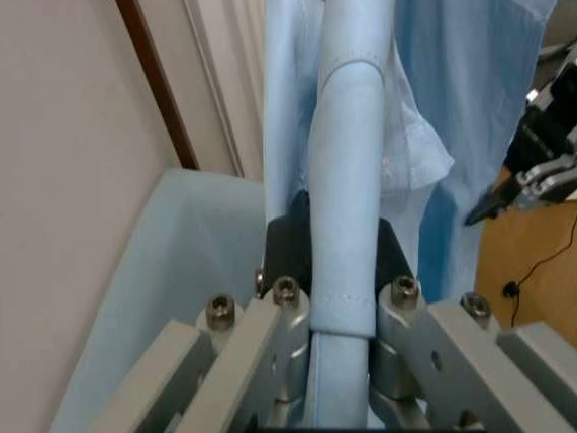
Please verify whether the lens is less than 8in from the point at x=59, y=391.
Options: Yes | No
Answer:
No
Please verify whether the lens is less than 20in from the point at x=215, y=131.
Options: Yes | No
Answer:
No
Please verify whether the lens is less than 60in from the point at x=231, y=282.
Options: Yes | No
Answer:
Yes
